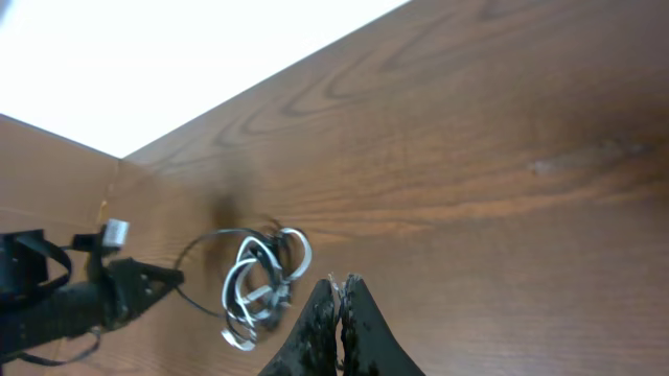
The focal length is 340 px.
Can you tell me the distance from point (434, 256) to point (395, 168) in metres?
0.117

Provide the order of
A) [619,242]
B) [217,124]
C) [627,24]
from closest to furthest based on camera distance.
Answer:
[619,242] < [627,24] < [217,124]

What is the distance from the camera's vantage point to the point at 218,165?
2.176 feet

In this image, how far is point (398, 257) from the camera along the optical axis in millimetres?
371

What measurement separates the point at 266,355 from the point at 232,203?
0.262 m

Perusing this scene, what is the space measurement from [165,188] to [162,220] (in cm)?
8.5

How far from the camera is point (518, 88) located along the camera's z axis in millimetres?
354

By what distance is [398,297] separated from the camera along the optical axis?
35.5 cm

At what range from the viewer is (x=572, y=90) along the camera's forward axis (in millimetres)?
322

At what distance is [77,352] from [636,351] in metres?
0.977

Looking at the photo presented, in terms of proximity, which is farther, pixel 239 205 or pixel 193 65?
pixel 193 65

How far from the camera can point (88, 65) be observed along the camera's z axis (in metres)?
0.658

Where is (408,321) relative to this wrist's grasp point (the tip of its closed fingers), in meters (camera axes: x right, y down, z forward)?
(0.078, 0.101, 0.246)

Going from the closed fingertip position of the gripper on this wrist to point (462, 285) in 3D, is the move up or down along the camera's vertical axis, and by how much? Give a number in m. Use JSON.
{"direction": "down", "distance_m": 0.060}

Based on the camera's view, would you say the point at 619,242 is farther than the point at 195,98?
No

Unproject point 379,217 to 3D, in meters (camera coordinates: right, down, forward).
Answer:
(0.058, 0.037, 0.403)

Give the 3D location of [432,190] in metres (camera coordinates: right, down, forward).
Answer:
(0.111, 0.005, 0.374)

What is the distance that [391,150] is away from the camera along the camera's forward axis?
426 mm

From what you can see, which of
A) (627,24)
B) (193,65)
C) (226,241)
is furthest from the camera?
(193,65)

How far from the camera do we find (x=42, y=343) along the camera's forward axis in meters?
0.340

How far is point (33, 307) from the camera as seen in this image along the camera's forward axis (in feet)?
1.111

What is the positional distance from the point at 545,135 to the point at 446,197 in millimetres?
109

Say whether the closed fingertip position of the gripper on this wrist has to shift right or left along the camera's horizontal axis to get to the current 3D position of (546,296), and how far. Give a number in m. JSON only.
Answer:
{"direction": "right", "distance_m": 0.179}

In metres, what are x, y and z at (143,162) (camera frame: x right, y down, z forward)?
(-0.502, -0.064, 0.903)

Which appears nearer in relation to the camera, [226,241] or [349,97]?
[349,97]

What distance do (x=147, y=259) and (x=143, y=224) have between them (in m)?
0.105

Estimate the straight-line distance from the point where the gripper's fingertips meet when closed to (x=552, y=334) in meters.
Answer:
0.261
